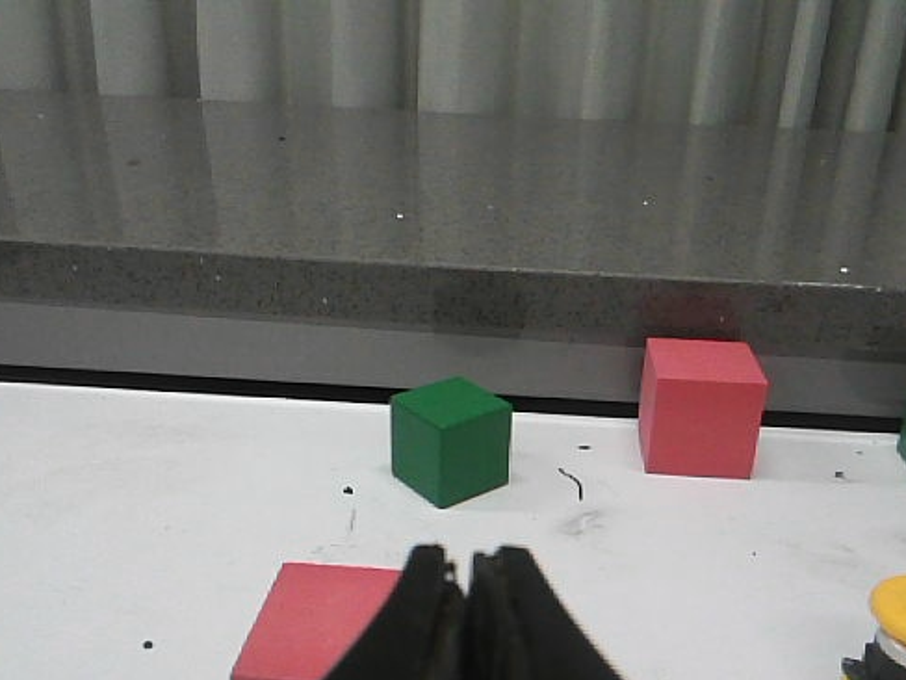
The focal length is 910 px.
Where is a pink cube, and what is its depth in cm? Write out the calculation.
Location: (704, 389)
Opposite edges: (699, 473), (707, 340)
Apparent size = sqrt((707 - 699)^2 + (473 - 340)^2) = 133 px
Physical size: about 7.9 cm
Distance from the camera = focal length * physical size / apparent size = 910 * 7.9 / 133 = 54.1 cm
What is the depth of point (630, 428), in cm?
56.8
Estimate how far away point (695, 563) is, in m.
0.443
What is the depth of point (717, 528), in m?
0.471
